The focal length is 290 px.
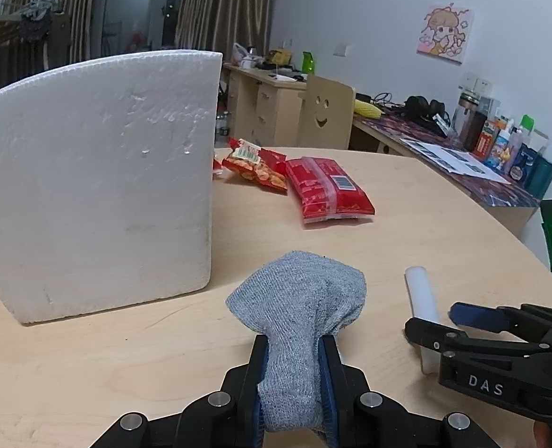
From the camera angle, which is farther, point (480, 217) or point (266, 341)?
point (480, 217)

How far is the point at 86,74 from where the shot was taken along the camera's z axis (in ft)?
0.32

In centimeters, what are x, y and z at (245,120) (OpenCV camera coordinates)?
(-25.9, -87.7, 234.6)

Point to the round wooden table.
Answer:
[55,389]

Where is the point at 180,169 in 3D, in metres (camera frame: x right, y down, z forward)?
(-0.050, -0.030, 0.146)

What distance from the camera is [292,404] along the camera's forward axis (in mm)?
81

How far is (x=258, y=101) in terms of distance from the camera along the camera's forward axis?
5.787 ft

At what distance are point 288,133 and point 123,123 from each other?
1601 millimetres

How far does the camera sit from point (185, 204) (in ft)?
0.52

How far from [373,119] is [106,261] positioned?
94.8cm

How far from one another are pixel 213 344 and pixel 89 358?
0.09 metres

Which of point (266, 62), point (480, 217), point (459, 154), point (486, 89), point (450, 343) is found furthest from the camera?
point (266, 62)

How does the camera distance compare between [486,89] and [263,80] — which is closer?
[486,89]

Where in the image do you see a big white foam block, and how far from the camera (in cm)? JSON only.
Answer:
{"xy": [89, 186], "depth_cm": 12.7}

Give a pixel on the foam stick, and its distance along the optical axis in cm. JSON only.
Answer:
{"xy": [421, 290], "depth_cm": 22.3}

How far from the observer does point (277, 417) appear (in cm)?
7.9

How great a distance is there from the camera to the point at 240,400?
0.07m

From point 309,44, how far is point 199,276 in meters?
2.58

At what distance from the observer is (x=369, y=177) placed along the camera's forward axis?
17.36 inches

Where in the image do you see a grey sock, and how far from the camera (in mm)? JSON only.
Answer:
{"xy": [299, 299], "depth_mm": 111}

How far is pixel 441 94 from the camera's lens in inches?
43.73
